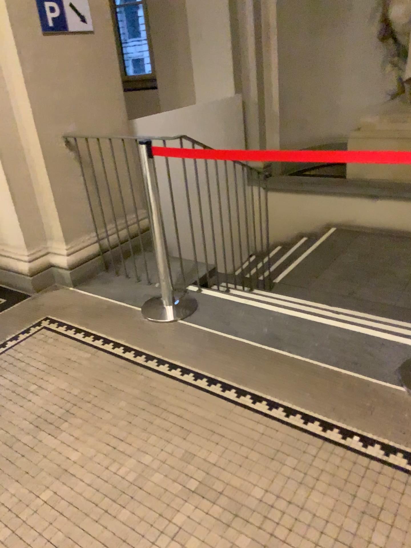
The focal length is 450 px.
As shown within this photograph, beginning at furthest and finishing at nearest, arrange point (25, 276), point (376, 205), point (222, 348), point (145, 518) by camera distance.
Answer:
point (376, 205) → point (25, 276) → point (222, 348) → point (145, 518)

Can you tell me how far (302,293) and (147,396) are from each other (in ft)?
6.51

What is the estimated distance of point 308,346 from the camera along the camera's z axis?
7.50 ft

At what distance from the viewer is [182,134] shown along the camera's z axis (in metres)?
4.31

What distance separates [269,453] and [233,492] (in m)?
0.21

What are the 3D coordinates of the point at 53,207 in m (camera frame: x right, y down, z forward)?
(-1.04, -0.41, 3.09)

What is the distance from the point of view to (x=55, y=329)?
8.81ft

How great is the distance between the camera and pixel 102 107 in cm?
327

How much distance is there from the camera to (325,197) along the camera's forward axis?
16.2 feet

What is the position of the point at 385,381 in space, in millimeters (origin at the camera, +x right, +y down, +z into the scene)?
(803, 502, 2002)

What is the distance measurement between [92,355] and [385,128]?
12.5ft

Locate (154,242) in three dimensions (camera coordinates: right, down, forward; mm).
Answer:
(-296, -153, 2643)

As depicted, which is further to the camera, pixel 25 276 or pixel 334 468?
pixel 25 276

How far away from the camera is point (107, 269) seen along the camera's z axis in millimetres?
3418

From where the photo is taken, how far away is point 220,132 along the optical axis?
478cm

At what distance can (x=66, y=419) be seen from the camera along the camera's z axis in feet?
6.49

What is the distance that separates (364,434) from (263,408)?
1.35 feet

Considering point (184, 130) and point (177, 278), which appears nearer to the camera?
point (177, 278)

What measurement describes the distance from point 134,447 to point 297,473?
0.64m

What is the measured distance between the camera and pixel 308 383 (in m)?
2.05

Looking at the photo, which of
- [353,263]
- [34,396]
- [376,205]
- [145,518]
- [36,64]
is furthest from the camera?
[376,205]

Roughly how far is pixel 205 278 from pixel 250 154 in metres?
1.31

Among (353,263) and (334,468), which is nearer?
(334,468)
